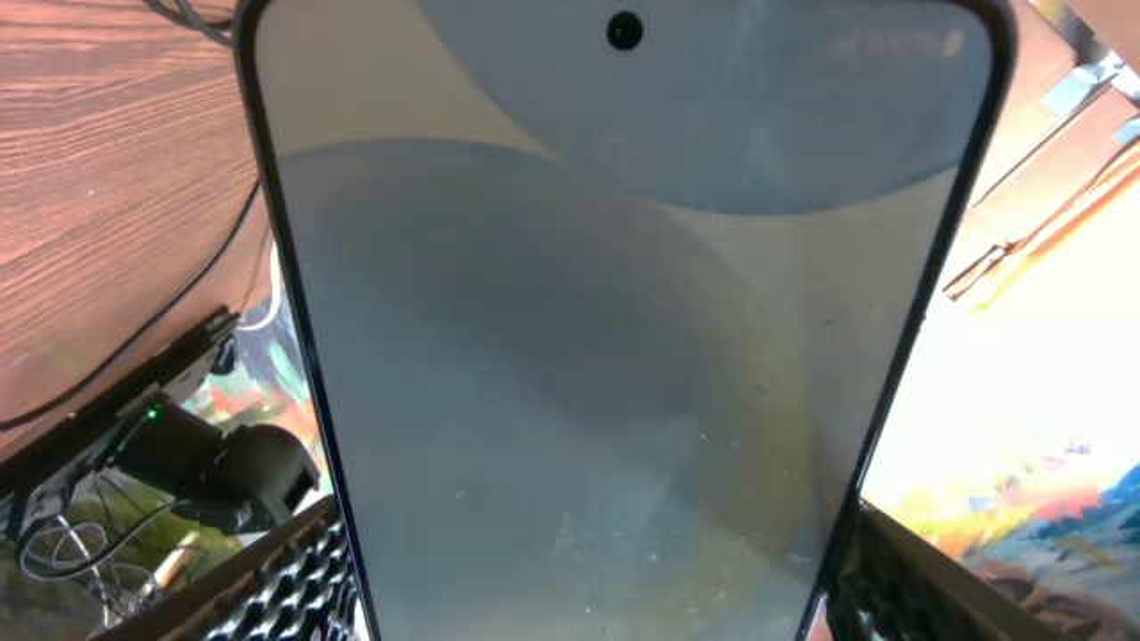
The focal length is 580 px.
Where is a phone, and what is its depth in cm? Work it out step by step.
Location: (618, 196)
Edge pixels: (298, 320), (920, 320)
Size in the image = 920 - 298 = 622 px
True size ~ 7.4 cm
Depth = focal length * true size / size in the image = 580 * 7.4 / 622 = 6.9 cm
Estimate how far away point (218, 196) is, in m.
0.439
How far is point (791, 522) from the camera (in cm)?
8.2
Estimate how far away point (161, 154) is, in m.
0.342
